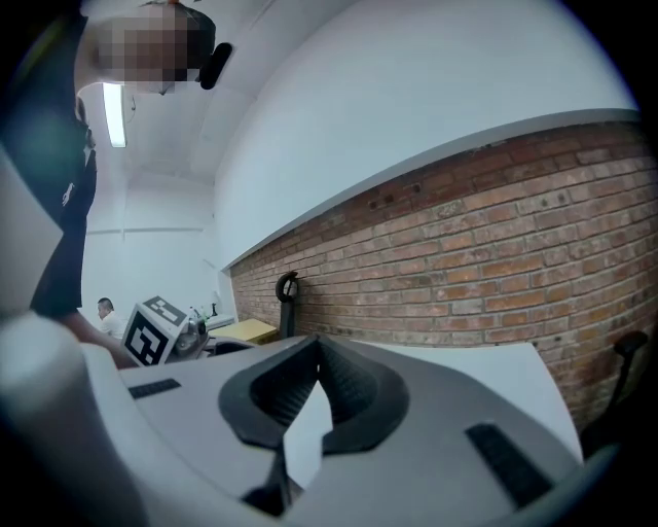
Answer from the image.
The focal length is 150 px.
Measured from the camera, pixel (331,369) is 0.087 m away.
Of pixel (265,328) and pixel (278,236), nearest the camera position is pixel (278,236).
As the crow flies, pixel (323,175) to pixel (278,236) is 0.528 m.
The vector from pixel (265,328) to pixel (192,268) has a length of 1.472 m.
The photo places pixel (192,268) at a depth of 1.690 m.
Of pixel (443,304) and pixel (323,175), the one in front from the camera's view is pixel (443,304).
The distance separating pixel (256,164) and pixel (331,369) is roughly 1.367 m.
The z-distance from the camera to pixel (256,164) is 1.022 m.
